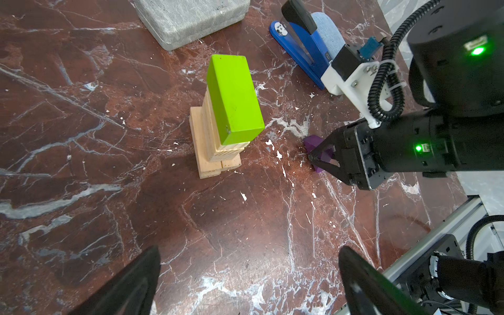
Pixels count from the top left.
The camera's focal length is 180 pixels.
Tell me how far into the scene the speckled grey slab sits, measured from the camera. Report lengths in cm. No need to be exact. 23 cm.
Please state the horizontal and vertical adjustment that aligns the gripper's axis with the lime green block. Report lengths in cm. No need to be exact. The move is 1 cm to the left and 6 cm up.
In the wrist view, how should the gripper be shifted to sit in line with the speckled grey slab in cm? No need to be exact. Move 9 cm to the left and 13 cm up to align with the speckled grey slab.
